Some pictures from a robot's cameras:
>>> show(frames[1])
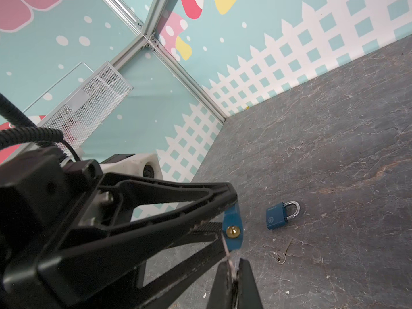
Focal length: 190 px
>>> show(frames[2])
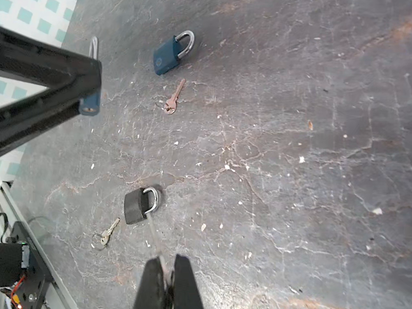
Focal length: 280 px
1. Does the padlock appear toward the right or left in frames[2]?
Left
